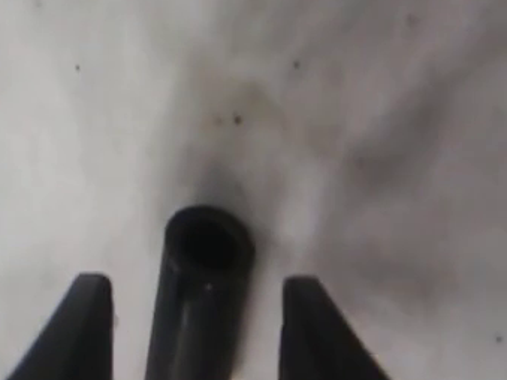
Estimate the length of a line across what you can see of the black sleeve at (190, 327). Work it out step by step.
Actual size ≈ 1.6 cm
Edge pixels: (153, 322), (238, 334)
Apparent size = √((238 - 153)² + (334 - 322)²) = 86 px
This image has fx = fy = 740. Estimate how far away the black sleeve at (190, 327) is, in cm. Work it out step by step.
Distance from the camera = focal length · actual size / apparent size = 740 · 1.6 / 86 = 13.8 cm
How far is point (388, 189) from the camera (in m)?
0.12
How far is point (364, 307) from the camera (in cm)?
13.4
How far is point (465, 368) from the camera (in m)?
0.13
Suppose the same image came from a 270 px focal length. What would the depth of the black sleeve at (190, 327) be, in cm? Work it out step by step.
Distance from the camera = focal length · actual size / apparent size = 270 · 1.6 / 86 = 5.0 cm
